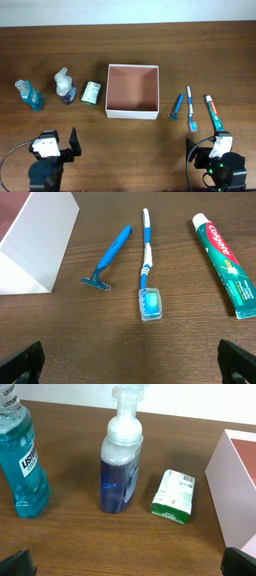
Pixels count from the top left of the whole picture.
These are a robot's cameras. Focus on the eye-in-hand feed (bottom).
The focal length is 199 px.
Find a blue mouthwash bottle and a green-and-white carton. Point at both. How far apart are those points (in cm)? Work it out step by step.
Blue mouthwash bottle: pixel (17, 458), depth ≈ 21.6 cm
Green-and-white carton: pixel (174, 496), depth ≈ 30.1 cm
Gap in the image plane ≈ 19.6 cm
Depth gap = 30.1 - 21.6 = 8.5 cm
Total distance = sqrt(gap in the image plane^2 + depth gap^2) = sqrt(19.6^2 + 8.5^2) = 21.4 cm
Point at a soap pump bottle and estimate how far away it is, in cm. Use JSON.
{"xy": [120, 458], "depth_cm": 23.4}
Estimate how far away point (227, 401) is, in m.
0.56
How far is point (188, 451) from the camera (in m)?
0.45
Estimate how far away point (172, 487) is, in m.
0.31
